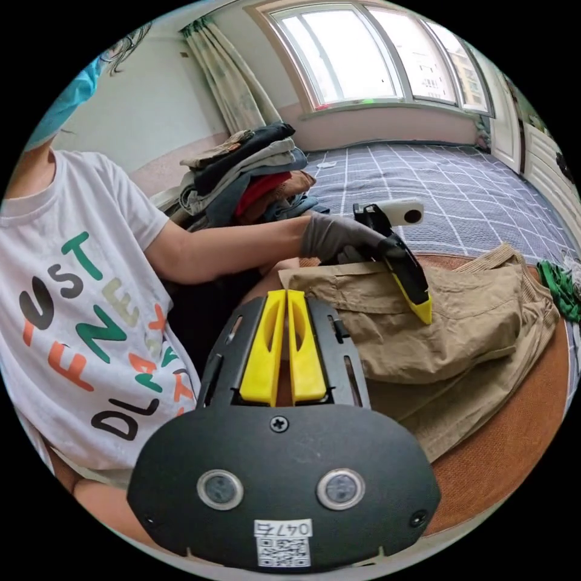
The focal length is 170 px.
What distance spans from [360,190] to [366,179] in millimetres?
196

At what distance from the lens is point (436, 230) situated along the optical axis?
536 millimetres

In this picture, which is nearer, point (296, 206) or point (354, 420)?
point (354, 420)

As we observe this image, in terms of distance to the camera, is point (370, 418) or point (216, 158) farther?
point (216, 158)

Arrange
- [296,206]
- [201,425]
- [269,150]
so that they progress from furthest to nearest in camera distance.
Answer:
[296,206]
[269,150]
[201,425]

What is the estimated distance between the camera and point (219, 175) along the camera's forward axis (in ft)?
1.477

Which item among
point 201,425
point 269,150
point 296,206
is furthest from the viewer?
point 296,206

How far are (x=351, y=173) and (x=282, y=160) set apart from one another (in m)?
0.933

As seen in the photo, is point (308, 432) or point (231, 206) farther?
point (231, 206)

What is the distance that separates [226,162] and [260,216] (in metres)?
0.252

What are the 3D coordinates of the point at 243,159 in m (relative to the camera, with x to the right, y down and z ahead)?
(-0.163, -0.460, 0.450)

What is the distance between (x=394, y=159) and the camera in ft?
3.536

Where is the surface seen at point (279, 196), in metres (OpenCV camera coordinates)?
(-0.051, -0.418, 0.641)

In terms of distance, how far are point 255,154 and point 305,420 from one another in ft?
2.155

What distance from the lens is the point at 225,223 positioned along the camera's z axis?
0.568m

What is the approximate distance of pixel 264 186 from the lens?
0.556 meters

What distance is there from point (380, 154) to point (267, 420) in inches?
83.32

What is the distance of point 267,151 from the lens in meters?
0.444

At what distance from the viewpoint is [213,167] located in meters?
0.435

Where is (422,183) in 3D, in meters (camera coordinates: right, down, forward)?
(0.844, -0.732, 0.757)

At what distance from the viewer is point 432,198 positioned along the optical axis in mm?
653

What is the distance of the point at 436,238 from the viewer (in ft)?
1.679

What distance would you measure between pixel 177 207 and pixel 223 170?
1.036ft
